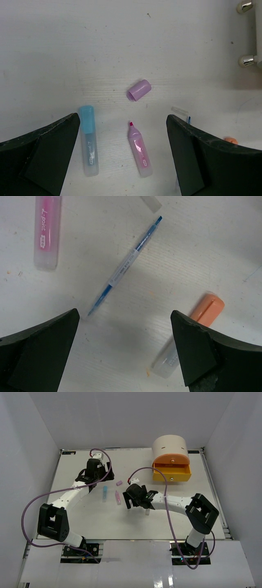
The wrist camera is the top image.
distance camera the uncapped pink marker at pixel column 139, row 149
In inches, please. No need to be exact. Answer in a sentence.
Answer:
The uncapped pink marker at pixel column 139, row 149 appears at a camera distance of 11 inches.
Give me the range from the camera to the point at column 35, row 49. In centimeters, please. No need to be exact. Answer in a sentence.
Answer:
The point at column 35, row 49 lies at roughly 26 centimeters from the camera.
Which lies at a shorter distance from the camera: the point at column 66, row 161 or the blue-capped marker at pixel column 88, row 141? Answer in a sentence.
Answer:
Of the point at column 66, row 161 and the blue-capped marker at pixel column 88, row 141, the one in front from the camera's view is the point at column 66, row 161.
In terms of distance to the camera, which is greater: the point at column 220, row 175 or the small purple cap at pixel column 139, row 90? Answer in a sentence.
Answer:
Between the point at column 220, row 175 and the small purple cap at pixel column 139, row 90, the more distant from the lens is the small purple cap at pixel column 139, row 90.
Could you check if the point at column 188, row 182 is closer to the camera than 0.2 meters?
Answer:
yes
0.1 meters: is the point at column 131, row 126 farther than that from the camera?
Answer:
yes
